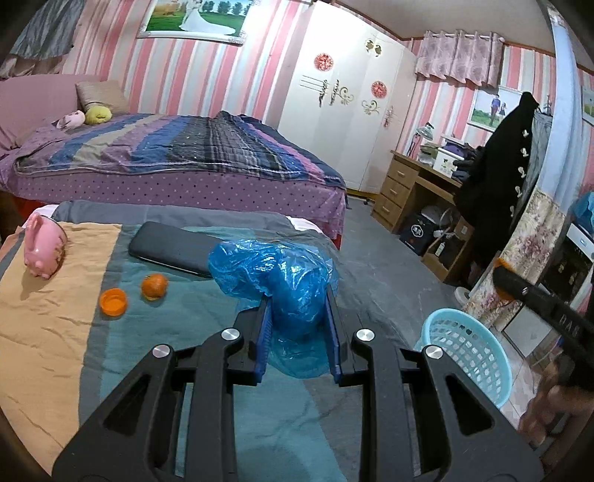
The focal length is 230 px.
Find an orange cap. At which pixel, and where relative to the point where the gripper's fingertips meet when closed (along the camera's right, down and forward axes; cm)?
(113, 301), offset (-23.1, 4.8, 8.2)

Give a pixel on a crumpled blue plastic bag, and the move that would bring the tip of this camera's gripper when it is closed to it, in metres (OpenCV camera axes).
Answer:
(282,274), offset (-0.006, -0.017, -0.028)

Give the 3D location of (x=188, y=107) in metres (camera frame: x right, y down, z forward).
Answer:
(-1.262, -1.491, 2.143)

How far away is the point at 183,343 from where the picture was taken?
213 mm

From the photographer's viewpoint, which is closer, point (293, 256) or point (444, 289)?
point (293, 256)

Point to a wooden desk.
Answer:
(420,192)

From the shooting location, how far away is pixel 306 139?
224.1 centimetres

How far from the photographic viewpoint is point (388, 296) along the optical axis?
1.226m

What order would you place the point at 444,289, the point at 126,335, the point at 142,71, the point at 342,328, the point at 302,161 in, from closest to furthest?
the point at 342,328 < the point at 126,335 < the point at 302,161 < the point at 444,289 < the point at 142,71

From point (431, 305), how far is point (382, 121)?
7.106ft

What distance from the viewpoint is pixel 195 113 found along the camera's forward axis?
2.212m

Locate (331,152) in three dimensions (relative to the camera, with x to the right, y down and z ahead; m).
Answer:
(0.382, -0.930, 2.409)

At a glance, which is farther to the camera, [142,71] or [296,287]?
[142,71]

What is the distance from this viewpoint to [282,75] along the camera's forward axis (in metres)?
2.167

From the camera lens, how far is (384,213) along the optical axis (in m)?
2.208

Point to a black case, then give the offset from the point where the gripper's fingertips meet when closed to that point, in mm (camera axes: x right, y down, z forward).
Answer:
[175,248], offset (-185, -16, 184)

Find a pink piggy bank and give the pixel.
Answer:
(43, 246)

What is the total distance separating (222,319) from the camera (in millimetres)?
260

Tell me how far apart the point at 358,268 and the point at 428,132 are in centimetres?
158.5

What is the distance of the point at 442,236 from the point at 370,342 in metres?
1.984

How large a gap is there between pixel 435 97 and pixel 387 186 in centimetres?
141.1

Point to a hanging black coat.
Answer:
(498, 178)

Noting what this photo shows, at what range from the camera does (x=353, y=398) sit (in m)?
0.203
